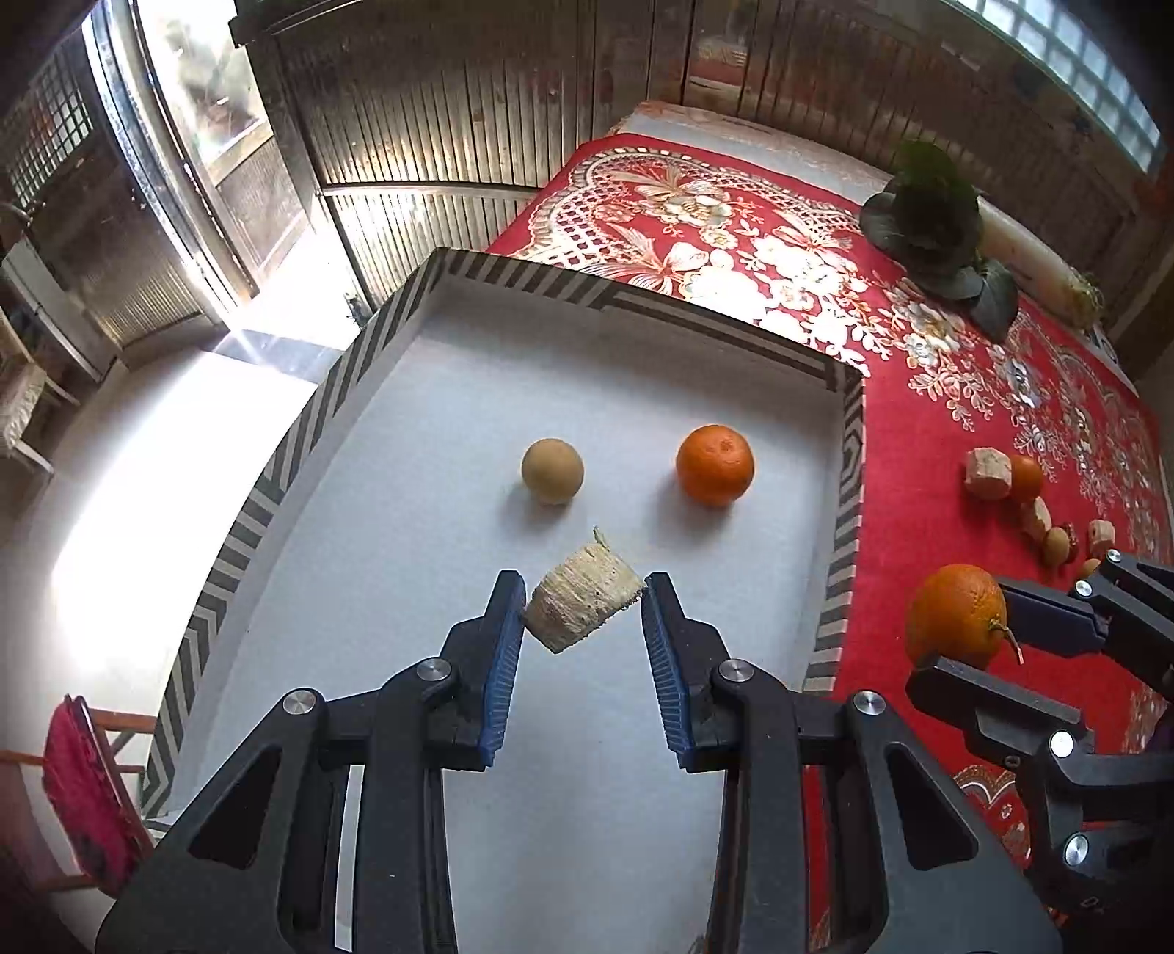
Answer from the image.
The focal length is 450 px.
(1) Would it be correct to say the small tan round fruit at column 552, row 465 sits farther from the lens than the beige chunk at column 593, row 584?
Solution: yes
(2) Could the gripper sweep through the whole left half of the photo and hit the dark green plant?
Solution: no
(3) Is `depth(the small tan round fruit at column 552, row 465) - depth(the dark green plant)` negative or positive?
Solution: negative
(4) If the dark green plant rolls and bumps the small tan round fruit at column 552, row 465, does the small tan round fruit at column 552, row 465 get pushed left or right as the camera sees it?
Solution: left
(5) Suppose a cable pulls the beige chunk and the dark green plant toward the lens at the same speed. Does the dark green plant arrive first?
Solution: no
